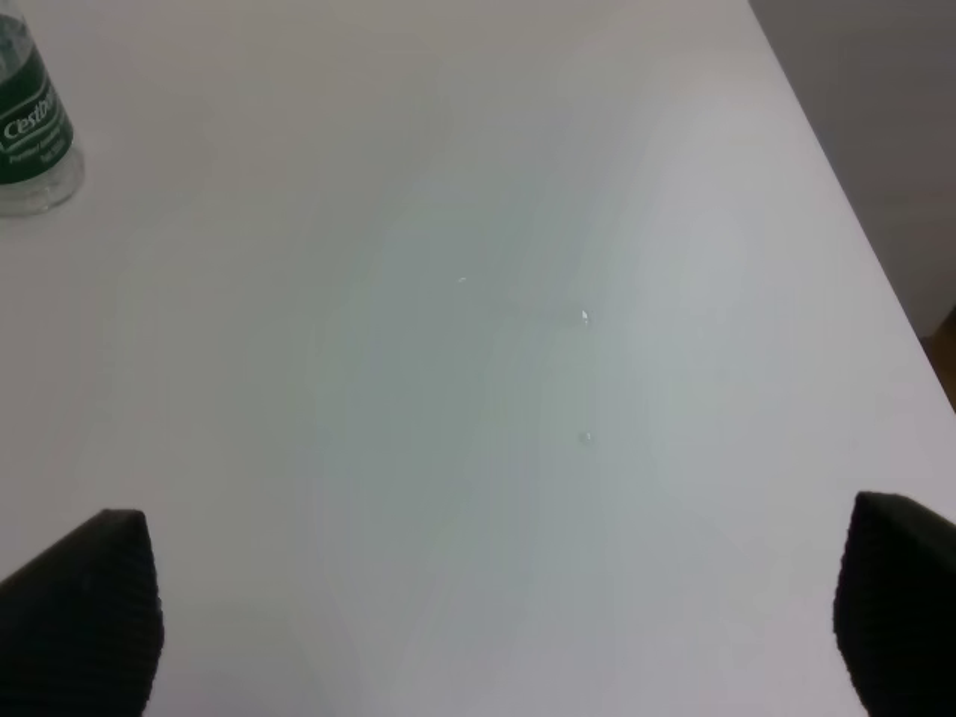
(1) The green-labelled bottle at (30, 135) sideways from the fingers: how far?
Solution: Approximately 0.175 meters to the left.
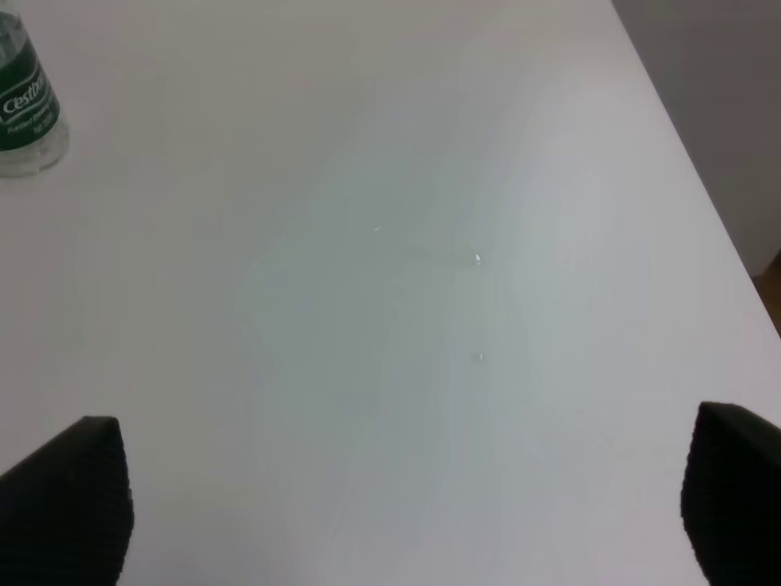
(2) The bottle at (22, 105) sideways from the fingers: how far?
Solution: Approximately 0.175 meters to the left.
